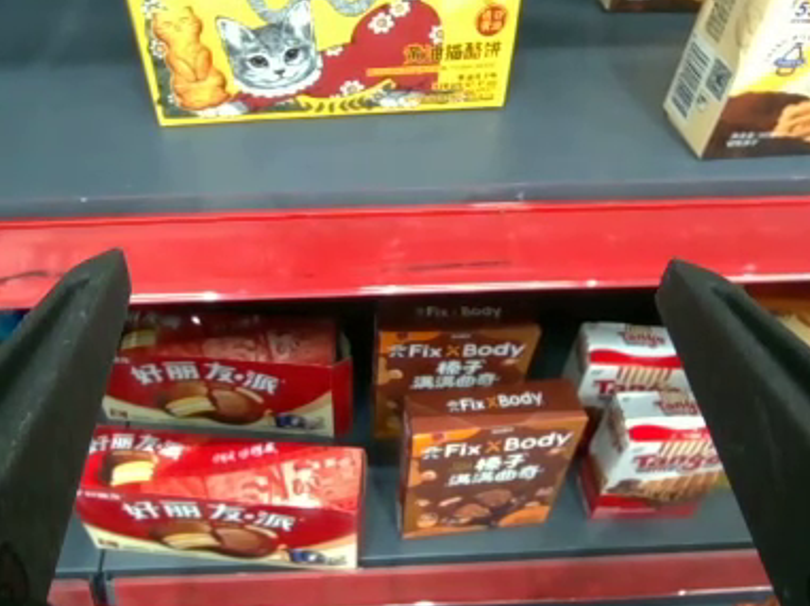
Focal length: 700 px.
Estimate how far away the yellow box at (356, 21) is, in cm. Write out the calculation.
Real size ~ 18.4 cm
Edge pixels: (132, 21), (517, 21)
Size in the image = 517 - 132 = 385 px
Depth = focal length * real size / size in the image = 700 * 18.4 / 385 = 33.5 cm
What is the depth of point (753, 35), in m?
0.301
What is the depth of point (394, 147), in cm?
35.1
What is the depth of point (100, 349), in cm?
10.7
